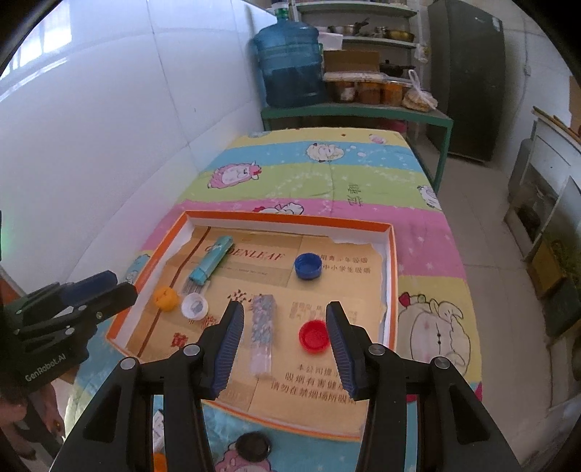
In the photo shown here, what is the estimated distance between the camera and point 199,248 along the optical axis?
0.308 metres

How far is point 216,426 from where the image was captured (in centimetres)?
15.2

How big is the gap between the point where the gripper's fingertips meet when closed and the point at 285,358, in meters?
0.092

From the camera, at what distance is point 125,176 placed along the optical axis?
30.0 centimetres

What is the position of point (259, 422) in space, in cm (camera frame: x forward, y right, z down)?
(13.4, -2.1, 13.5)

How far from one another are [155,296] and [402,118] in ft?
3.130

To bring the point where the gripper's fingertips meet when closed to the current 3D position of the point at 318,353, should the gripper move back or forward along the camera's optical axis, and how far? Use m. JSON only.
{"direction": "forward", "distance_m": 0.062}

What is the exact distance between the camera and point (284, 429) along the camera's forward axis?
0.131m

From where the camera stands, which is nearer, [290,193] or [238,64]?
[290,193]

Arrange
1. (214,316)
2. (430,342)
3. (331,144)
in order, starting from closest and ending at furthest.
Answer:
(430,342), (214,316), (331,144)

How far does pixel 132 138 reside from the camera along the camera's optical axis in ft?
0.964

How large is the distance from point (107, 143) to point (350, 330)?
1.343 feet

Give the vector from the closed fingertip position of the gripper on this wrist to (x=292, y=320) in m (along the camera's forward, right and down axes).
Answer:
(0.087, 0.005, 0.035)

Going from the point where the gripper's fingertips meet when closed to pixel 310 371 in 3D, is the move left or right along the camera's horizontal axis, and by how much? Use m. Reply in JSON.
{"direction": "right", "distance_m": 0.021}

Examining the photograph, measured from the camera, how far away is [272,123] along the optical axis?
88.0cm

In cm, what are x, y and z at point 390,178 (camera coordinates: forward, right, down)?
(36.9, 19.3, -12.9)

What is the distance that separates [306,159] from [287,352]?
388 mm

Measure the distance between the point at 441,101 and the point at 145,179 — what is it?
2.023m

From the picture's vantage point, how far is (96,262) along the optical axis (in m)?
0.258

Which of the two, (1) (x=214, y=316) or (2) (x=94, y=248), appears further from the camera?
(2) (x=94, y=248)

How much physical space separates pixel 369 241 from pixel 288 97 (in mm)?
804

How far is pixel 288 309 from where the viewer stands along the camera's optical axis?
22.4 centimetres

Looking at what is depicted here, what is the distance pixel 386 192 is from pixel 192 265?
12.67 inches

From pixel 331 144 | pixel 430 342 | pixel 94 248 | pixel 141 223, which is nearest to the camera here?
pixel 430 342

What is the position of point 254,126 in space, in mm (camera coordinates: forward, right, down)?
(768, -125, -473)

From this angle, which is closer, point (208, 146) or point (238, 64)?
point (208, 146)

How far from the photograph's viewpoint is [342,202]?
337mm
